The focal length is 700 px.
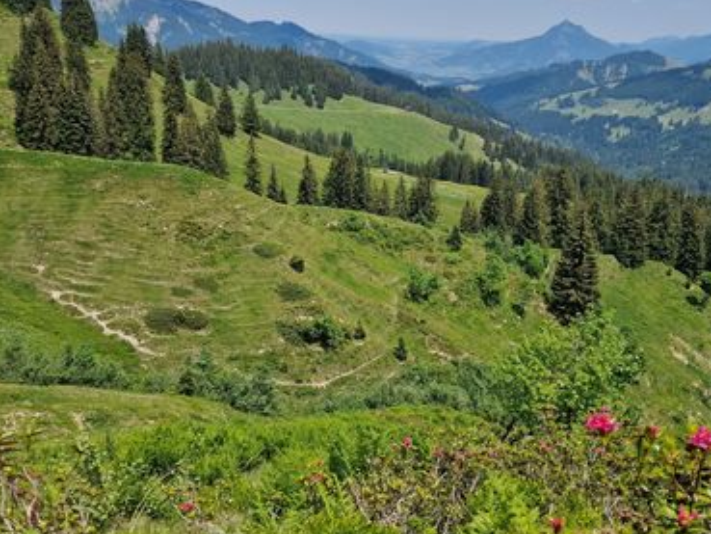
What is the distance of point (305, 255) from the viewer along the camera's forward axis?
74.6 metres

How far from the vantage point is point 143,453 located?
15076 millimetres

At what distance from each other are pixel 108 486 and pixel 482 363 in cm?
6448

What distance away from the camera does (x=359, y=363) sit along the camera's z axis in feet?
209

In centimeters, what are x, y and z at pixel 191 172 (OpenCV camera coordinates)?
(-1826, -1049, 7902)

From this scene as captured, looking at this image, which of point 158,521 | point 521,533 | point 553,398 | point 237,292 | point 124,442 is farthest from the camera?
point 237,292

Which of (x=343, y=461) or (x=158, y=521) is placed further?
(x=343, y=461)

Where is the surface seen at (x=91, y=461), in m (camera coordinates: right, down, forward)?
(-4.20, 3.12, 11.25)

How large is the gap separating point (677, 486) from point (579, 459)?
5219 millimetres

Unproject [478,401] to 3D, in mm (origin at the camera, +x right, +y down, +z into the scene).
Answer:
(8432, 9238, 47012)

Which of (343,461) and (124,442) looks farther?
(124,442)

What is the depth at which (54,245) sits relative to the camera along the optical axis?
6419 centimetres

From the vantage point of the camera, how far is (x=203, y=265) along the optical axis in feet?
224

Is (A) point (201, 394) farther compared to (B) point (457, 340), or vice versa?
(B) point (457, 340)

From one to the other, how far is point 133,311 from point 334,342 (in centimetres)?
1764

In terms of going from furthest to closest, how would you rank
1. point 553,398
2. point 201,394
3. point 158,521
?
point 201,394, point 553,398, point 158,521

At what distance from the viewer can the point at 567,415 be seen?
37.3 metres

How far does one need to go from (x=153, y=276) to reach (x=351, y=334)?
750 inches

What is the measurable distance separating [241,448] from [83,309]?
4641 cm

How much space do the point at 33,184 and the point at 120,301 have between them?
17905 millimetres

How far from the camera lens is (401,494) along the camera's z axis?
788 centimetres

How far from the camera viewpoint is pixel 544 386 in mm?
35621

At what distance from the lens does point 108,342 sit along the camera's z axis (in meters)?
55.9
